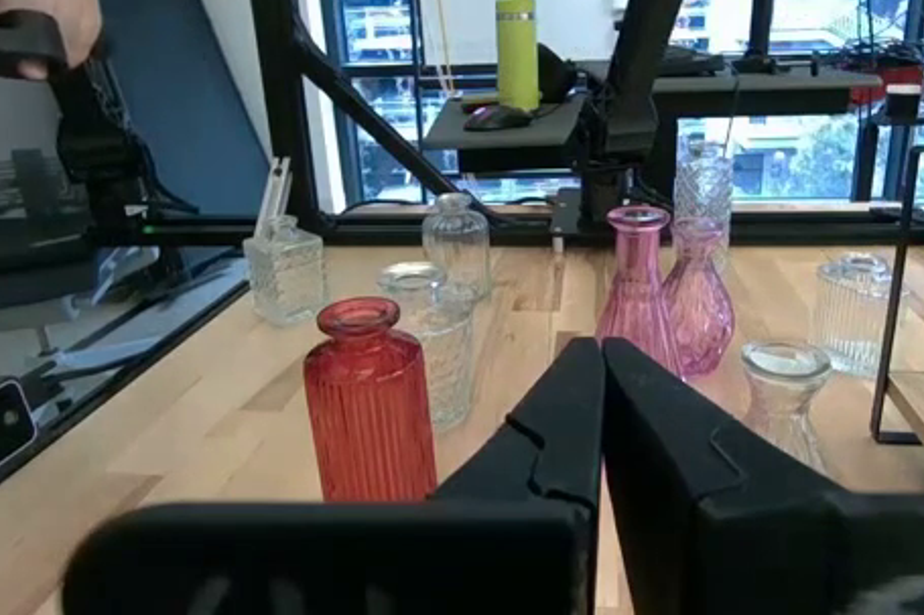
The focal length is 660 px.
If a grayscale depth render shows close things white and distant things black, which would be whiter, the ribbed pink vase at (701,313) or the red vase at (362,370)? The red vase.
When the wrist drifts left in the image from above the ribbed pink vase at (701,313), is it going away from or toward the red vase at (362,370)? Toward.
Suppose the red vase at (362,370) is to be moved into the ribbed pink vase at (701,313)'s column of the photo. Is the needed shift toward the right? Yes.
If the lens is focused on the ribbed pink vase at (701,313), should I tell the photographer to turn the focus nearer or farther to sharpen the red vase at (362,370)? Nearer.
